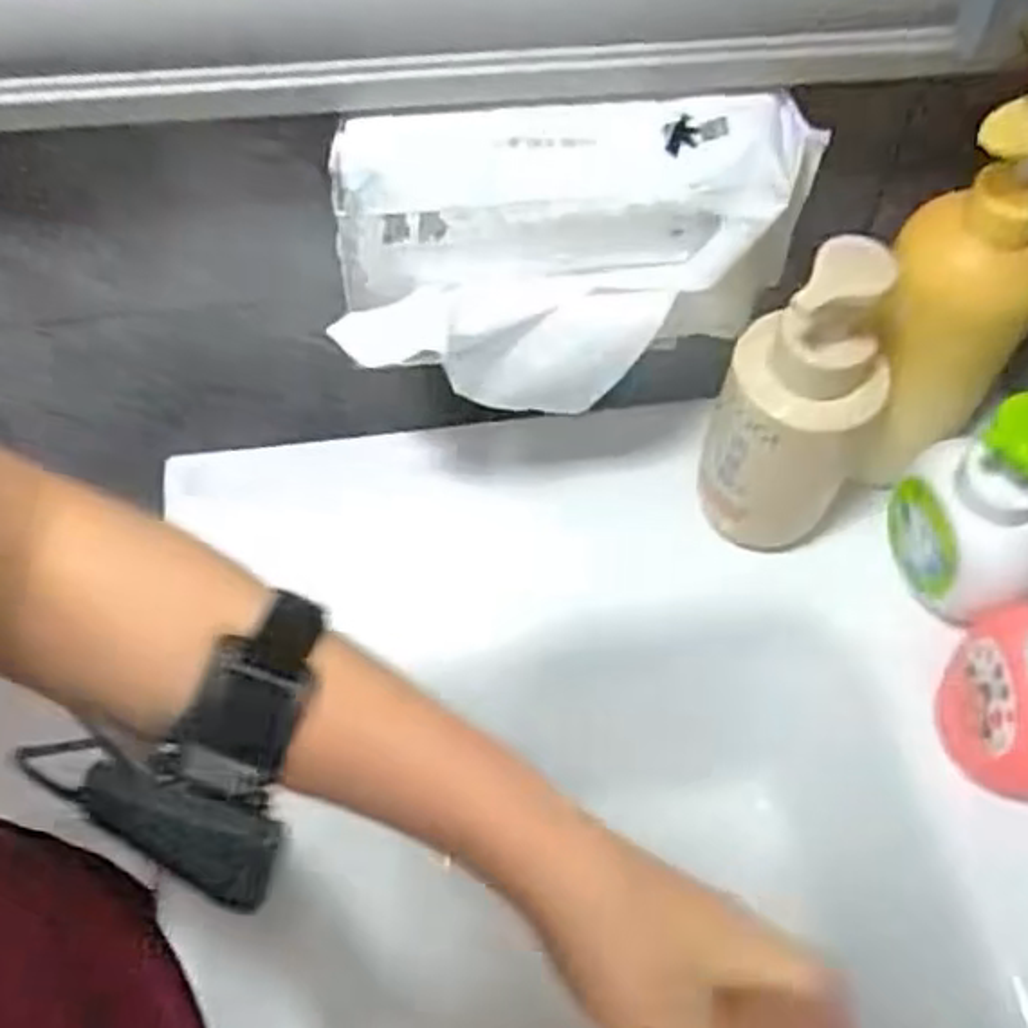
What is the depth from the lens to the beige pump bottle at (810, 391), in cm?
55.7
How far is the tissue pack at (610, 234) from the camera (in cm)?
52.3
